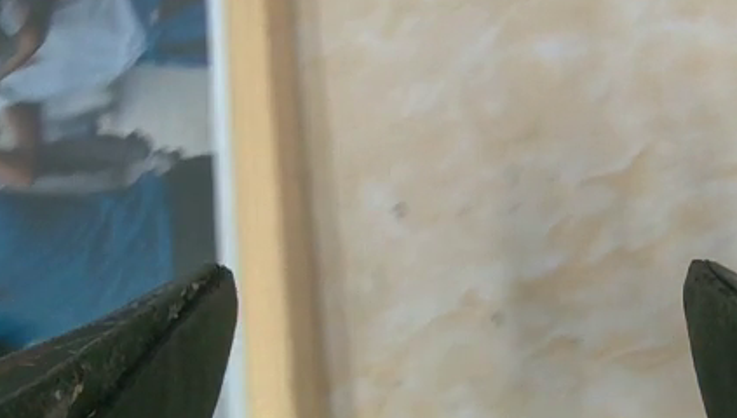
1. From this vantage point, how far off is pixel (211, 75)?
Around 0.331 m
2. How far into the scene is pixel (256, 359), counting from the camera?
Around 0.299 m
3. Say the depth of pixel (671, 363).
Around 0.235 m
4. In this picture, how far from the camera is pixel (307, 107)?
Around 0.318 m
